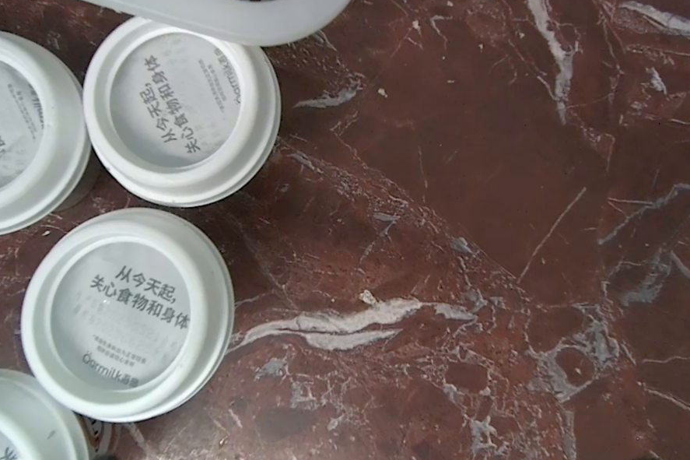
Q: Must the yogurt lid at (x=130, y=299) go left or right to be in the horizontal centre of the picture?
A: Right
Q: Is the yogurt lid narrow enough to fit in the gripper, which opens to 0.11 meters? (Y/N)
A: Y
